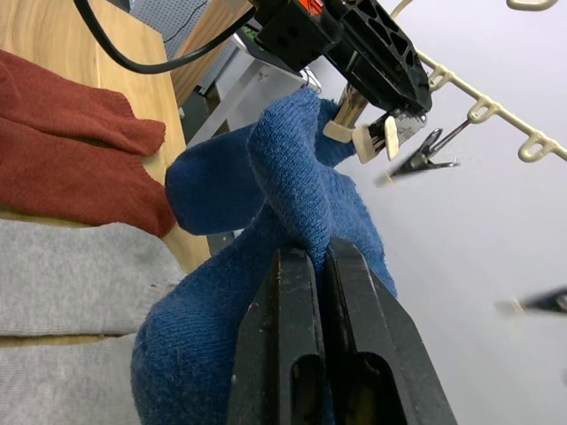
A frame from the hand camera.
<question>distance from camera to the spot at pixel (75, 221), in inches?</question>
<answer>10.3 inches.</answer>
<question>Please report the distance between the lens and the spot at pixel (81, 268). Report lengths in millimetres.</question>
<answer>240 millimetres.</answer>
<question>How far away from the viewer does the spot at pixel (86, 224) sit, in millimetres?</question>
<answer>268 millimetres.</answer>
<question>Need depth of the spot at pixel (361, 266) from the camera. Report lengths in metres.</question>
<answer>0.078 metres.</answer>
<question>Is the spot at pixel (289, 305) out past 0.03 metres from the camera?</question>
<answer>Yes.</answer>
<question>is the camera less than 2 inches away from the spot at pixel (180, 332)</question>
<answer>No.</answer>
